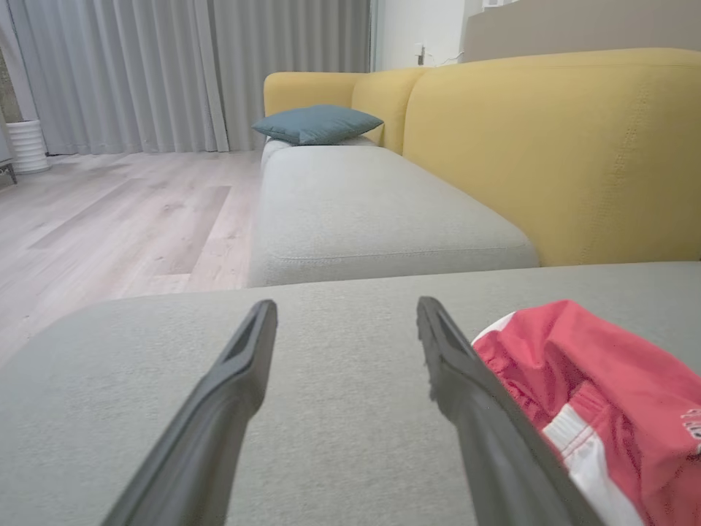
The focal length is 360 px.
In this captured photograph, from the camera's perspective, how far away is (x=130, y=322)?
380 millimetres

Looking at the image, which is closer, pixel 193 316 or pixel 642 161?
pixel 193 316

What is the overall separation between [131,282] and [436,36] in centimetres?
194.2

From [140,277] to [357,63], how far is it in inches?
121.36

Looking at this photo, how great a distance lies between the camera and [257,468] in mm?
223

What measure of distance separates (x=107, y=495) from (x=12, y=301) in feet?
4.094

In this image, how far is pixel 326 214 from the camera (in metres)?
0.731

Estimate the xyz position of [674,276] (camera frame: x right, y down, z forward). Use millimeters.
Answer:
(455, 19, 491)

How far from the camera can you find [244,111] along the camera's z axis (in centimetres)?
345.8

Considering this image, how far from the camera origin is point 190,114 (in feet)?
11.018

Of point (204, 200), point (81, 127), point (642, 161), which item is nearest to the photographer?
point (642, 161)

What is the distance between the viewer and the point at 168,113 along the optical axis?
331.8 centimetres

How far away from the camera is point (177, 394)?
10.99 inches

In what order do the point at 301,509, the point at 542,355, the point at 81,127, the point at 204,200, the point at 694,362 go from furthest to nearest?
the point at 81,127 > the point at 204,200 > the point at 694,362 > the point at 542,355 > the point at 301,509

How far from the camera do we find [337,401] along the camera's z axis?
10.70 inches

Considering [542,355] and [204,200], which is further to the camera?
[204,200]

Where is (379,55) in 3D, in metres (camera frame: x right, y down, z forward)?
(0.240, -1.725, 3.020)

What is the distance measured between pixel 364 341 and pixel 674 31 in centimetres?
98.6

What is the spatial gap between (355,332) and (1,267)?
1.586m

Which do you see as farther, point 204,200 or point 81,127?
point 81,127

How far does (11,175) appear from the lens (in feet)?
7.671

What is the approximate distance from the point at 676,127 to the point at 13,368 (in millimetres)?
933

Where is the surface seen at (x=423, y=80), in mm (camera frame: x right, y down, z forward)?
(289, -720, 1433)
